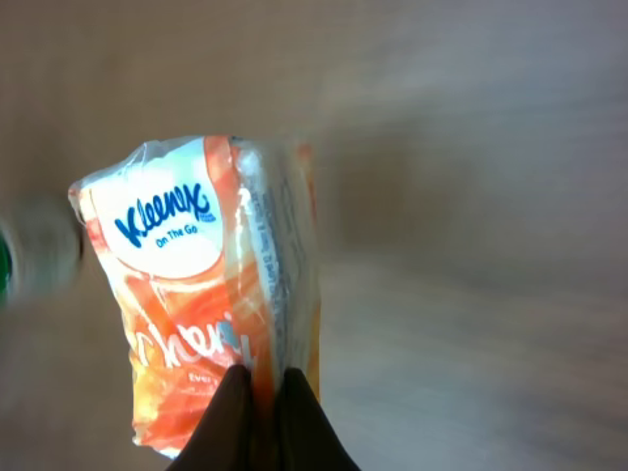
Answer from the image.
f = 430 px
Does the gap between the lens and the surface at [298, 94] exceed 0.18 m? Yes
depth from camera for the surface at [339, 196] Around 26 cm
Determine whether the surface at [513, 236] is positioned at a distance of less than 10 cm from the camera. No
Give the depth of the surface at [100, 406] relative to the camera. Around 33 cm
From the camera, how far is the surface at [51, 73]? Around 29 cm
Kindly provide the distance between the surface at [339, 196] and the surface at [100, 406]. Around 26 cm
